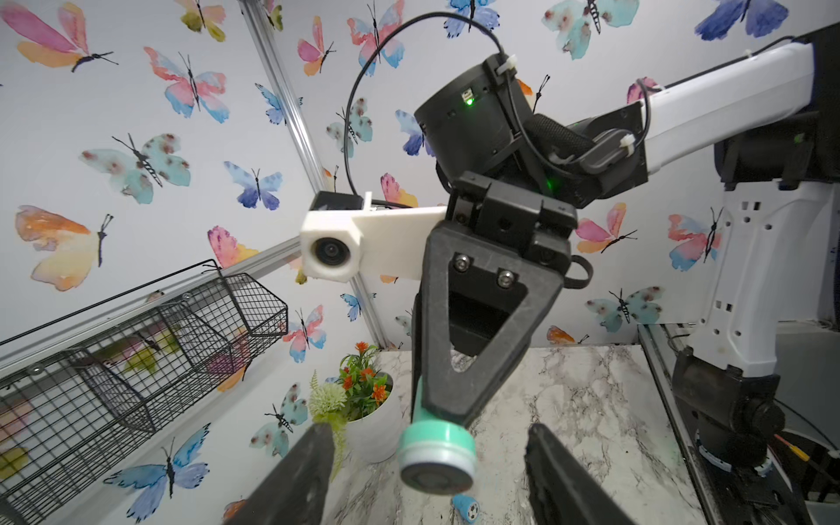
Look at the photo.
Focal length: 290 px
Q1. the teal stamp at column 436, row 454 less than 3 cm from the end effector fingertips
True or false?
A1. True

